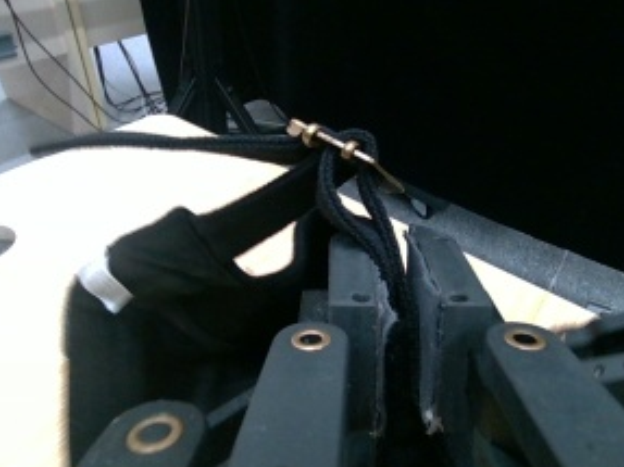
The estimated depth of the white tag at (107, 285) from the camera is eleven centimetres.
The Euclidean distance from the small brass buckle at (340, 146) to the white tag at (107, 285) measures six centimetres.
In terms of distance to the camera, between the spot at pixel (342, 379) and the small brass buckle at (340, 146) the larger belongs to the small brass buckle at (340, 146).
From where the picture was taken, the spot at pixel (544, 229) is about one hundred fifteen centimetres away.
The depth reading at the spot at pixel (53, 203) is forty-four centimetres.
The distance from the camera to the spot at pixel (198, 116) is one hundred forty-seven centimetres.
